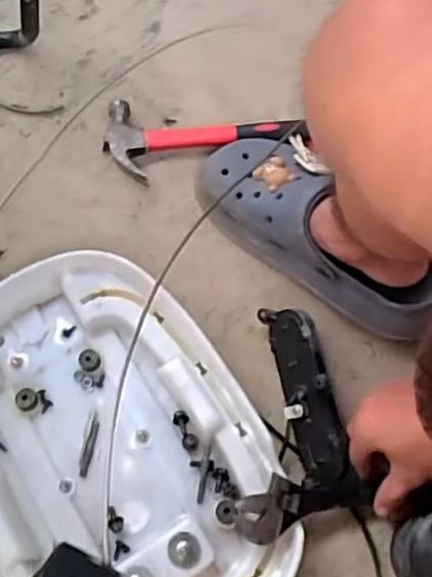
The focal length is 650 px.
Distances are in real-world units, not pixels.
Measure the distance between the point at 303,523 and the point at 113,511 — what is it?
0.536 ft

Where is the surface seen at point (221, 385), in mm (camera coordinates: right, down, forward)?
(4, 87, 604)

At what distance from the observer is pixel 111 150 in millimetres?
695

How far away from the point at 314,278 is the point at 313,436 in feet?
0.468

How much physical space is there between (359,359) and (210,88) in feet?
1.129

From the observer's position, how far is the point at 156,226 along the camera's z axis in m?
0.675

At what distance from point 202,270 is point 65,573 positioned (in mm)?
498

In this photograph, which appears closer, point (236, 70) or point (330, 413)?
point (330, 413)

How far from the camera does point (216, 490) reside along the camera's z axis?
59.1 cm

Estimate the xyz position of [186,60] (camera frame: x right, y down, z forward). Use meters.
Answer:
(-0.035, -0.271, 0.753)

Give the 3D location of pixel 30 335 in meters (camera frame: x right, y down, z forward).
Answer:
(-0.182, 0.046, 0.633)

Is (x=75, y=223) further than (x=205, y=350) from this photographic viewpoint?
Yes

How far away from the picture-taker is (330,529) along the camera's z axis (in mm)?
594

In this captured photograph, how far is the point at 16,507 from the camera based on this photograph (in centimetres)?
57.7

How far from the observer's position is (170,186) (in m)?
0.701

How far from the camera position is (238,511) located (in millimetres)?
556

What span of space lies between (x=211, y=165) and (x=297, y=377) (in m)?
0.229

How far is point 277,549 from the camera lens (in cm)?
56.9

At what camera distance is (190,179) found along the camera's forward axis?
0.701 m

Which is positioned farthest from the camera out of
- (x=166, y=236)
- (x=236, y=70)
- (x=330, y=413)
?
(x=236, y=70)

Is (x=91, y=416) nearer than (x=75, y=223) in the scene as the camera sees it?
Yes

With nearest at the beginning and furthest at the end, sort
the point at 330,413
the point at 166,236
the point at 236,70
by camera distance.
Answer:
the point at 330,413
the point at 166,236
the point at 236,70

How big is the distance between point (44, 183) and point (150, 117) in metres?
0.142
